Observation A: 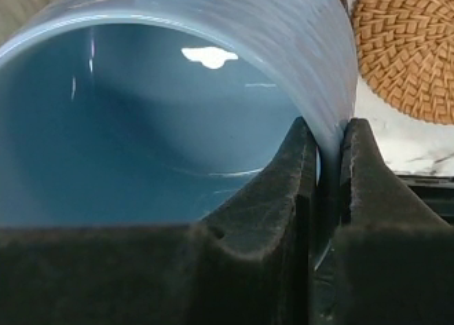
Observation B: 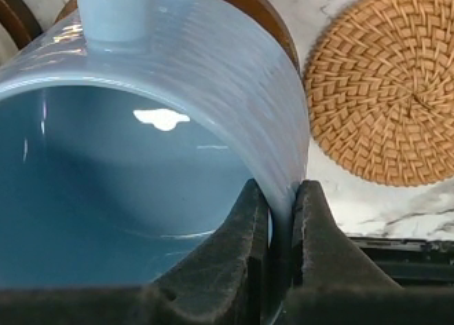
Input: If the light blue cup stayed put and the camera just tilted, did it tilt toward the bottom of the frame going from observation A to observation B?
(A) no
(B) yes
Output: (A) no
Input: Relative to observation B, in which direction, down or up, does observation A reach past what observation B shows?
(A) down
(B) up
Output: (A) down
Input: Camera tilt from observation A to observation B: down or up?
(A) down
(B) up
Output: (B) up
